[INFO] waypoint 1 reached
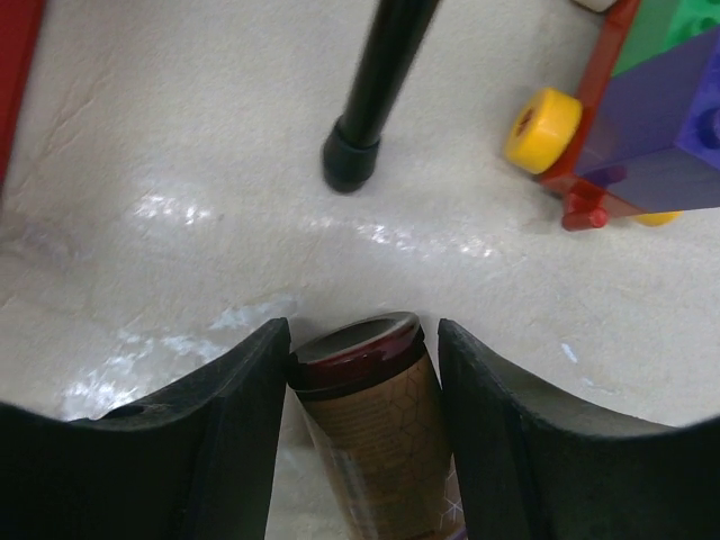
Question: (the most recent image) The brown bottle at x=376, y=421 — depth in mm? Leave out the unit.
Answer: 122

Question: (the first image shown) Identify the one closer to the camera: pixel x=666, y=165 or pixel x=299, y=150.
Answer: pixel x=666, y=165

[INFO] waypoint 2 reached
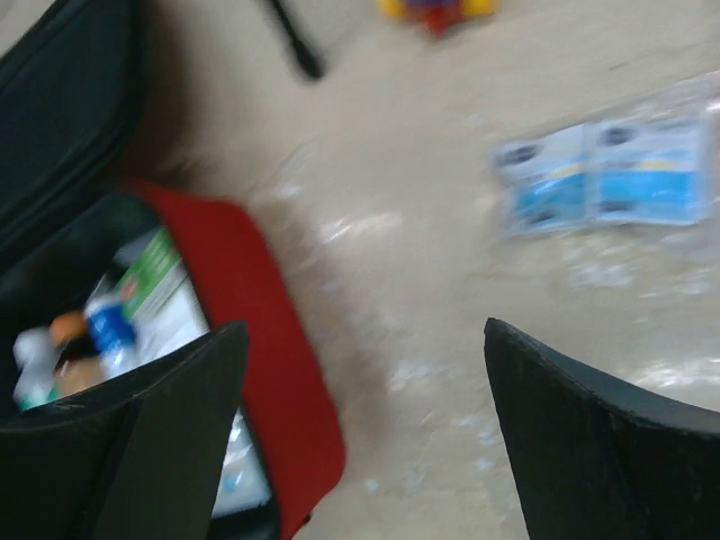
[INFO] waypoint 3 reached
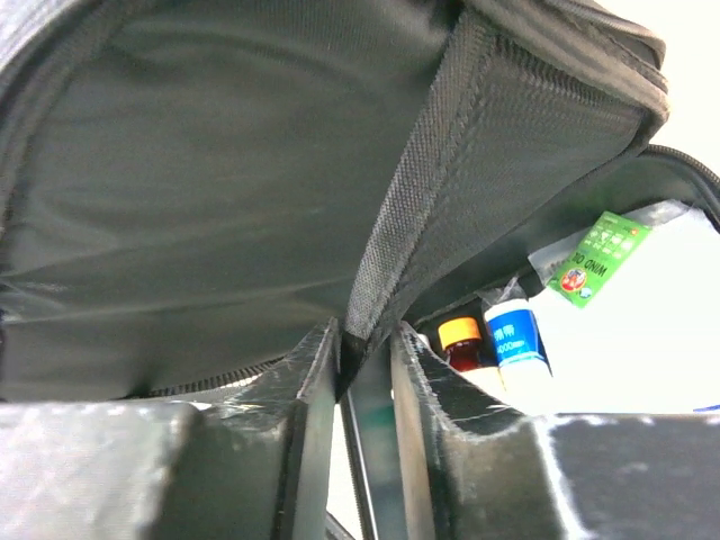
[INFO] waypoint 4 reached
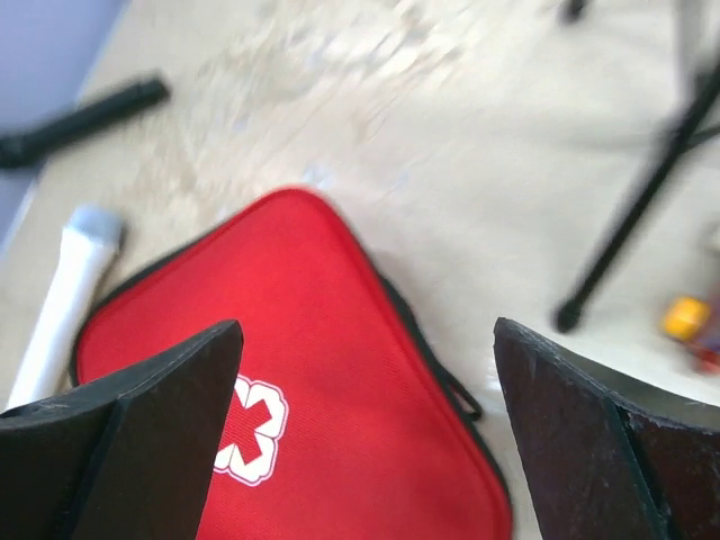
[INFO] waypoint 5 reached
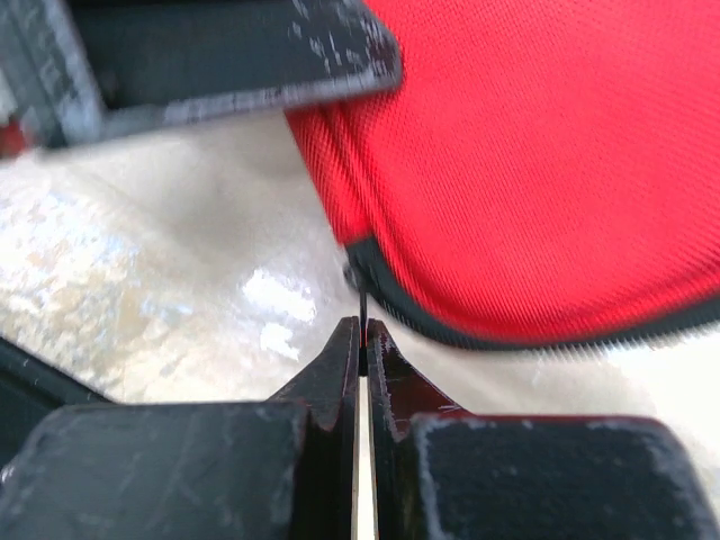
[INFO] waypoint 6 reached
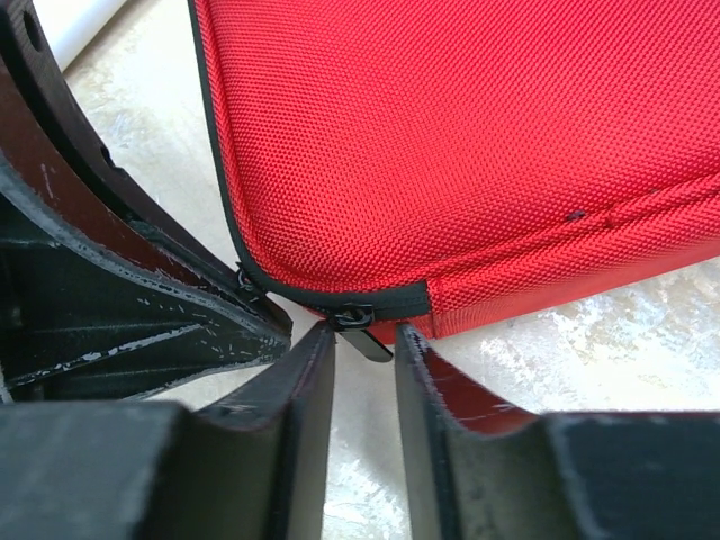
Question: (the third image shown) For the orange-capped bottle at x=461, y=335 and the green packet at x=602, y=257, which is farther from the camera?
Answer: orange-capped bottle

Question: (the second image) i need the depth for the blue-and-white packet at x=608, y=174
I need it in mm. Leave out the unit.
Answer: 214

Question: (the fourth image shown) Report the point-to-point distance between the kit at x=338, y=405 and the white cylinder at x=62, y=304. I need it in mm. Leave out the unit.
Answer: 322

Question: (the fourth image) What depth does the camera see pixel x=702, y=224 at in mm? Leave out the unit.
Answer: 299

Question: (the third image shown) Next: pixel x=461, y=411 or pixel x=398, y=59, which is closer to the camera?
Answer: pixel x=461, y=411

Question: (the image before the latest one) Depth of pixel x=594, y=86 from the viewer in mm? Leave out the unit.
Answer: 105

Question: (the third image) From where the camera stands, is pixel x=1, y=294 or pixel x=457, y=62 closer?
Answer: pixel x=457, y=62

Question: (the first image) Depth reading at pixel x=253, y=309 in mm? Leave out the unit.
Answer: 157

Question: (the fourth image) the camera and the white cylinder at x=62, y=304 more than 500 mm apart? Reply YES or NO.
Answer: NO

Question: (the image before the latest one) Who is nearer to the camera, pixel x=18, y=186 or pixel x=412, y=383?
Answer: pixel x=412, y=383

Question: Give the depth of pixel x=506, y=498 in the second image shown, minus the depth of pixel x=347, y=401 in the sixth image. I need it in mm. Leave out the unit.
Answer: 44

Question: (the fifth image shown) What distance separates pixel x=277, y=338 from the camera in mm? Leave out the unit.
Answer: 215

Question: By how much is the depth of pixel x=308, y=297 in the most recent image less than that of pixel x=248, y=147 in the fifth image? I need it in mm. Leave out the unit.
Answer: 81

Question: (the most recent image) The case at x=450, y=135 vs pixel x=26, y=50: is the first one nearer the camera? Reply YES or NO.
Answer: NO

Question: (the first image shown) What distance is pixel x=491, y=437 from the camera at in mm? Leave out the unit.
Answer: 96

